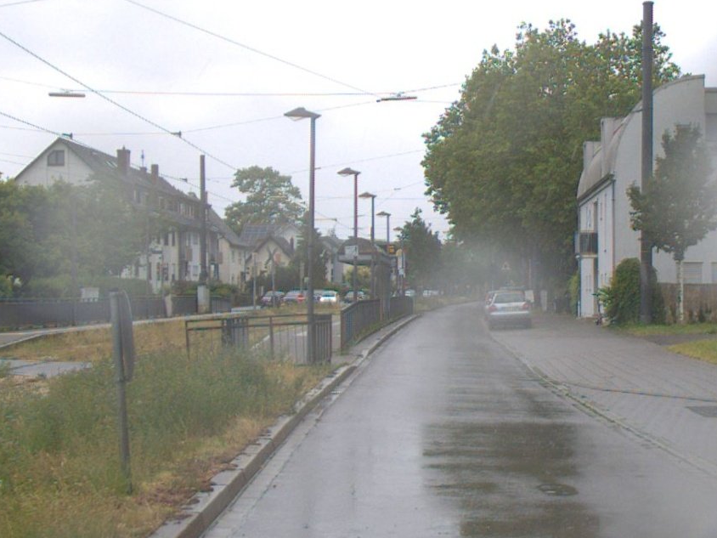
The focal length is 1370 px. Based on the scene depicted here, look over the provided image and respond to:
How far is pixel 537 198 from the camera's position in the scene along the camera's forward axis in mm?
73824

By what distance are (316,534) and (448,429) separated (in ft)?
20.7

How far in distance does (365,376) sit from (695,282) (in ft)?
93.1

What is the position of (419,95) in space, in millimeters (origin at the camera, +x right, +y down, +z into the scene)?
(2196, -5966, 49635)

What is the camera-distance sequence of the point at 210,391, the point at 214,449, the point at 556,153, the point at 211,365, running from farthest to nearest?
the point at 556,153 > the point at 211,365 > the point at 210,391 > the point at 214,449

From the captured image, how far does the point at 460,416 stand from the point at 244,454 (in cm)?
502

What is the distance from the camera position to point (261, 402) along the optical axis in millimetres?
14756

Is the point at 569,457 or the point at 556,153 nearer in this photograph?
the point at 569,457

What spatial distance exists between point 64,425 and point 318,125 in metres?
15.0

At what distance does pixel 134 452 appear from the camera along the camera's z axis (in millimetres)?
9486

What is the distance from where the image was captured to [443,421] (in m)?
15.9

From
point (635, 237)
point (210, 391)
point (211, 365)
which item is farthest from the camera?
point (635, 237)

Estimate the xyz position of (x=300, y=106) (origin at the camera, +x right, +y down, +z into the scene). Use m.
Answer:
(-1.08, -2.90, 25.83)

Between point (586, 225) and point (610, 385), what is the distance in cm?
4705

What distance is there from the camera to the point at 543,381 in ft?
78.8

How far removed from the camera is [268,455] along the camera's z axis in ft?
39.3

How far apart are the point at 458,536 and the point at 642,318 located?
4108 centimetres

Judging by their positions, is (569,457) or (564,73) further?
(564,73)

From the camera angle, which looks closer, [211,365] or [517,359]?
[211,365]

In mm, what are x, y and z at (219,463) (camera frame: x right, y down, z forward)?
(-1073, 1434, 10715)

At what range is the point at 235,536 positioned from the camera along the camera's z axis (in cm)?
847

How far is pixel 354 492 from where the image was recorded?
10.2m

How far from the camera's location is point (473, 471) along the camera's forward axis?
11147 millimetres
